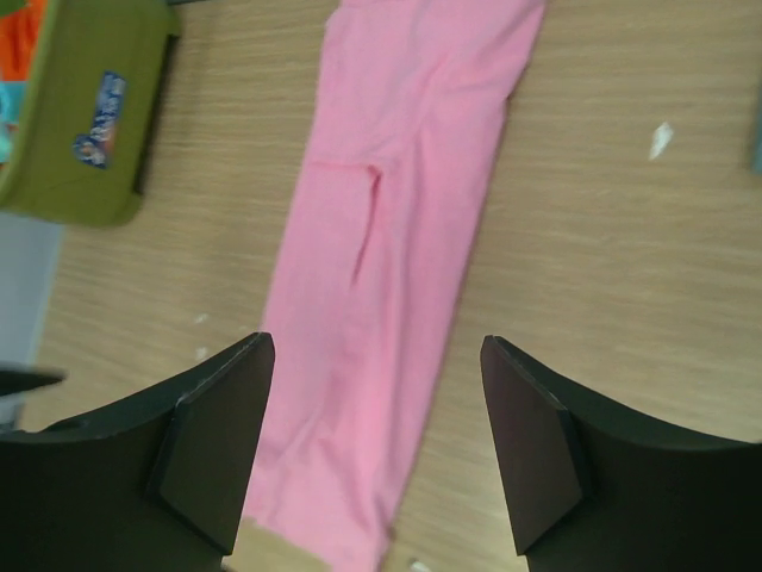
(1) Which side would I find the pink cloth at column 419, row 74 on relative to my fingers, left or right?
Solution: right
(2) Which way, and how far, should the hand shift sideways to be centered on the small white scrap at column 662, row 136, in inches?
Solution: right 9.3in
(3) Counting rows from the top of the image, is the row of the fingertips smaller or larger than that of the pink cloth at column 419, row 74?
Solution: larger
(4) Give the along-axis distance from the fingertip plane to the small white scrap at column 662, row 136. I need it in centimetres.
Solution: 26.4cm
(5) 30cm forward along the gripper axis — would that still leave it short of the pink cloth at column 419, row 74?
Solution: yes
